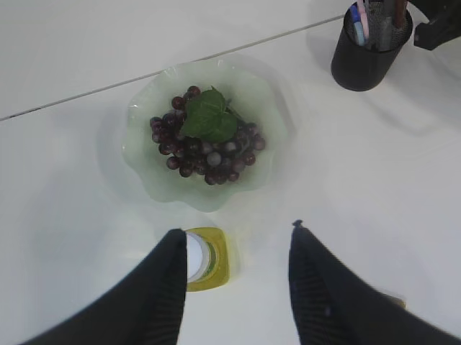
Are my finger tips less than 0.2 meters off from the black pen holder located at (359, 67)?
no
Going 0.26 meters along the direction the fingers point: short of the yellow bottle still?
no
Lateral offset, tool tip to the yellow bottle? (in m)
Probably 0.02 meters to the left.
